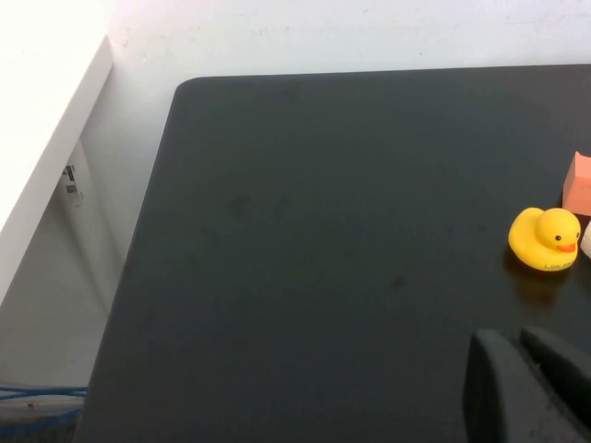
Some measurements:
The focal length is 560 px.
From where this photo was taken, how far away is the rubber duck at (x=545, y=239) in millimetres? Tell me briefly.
About 421 millimeters.

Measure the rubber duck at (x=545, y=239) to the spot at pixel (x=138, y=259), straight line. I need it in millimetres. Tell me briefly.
roughly 312 millimeters

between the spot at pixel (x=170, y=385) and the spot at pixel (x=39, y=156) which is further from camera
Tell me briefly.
It would be the spot at pixel (x=39, y=156).

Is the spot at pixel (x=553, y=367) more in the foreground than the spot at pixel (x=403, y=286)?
Yes.

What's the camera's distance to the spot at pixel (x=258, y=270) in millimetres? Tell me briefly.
436 millimeters.

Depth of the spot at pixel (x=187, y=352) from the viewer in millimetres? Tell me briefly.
The camera is 379 millimeters from the spot at pixel (x=187, y=352).

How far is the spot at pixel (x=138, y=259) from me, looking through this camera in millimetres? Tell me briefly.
About 447 millimeters.

